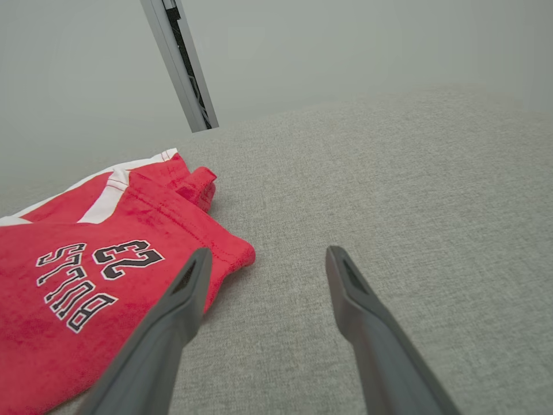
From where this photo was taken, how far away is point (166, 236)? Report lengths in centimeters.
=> 17.4 cm
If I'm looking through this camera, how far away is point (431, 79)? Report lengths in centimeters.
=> 62.8 cm
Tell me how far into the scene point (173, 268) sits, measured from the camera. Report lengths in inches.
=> 6.0 in
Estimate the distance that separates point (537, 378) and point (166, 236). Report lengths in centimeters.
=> 18.6 cm
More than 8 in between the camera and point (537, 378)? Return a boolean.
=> false
